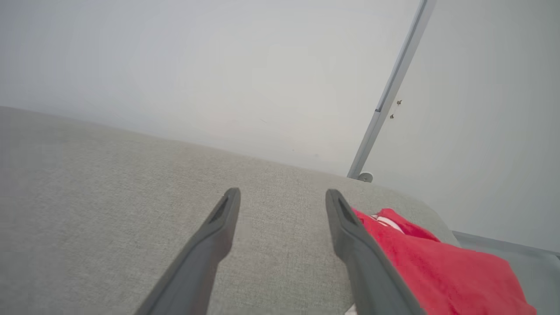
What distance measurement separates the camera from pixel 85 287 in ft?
0.597

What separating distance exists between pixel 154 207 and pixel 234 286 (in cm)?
13.8

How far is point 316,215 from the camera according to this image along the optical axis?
1.017 feet

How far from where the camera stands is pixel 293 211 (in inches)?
12.01

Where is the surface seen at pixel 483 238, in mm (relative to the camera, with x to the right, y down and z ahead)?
(742, 292, 759)

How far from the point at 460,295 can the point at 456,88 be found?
1.757 feet

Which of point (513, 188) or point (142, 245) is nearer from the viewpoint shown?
point (142, 245)

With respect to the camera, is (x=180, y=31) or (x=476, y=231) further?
(x=476, y=231)

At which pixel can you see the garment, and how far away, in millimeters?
[437, 267], 224 millimeters

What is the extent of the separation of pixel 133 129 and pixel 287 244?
0.541 m

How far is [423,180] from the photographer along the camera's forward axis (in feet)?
2.191

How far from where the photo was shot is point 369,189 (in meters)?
0.413

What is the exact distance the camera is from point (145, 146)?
0.377 metres

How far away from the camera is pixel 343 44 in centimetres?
45.8

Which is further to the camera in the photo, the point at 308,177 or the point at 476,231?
the point at 476,231

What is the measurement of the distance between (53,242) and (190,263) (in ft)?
0.822

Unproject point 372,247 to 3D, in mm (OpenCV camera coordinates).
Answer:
(31, 30, 71)

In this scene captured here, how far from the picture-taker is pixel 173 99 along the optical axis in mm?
530
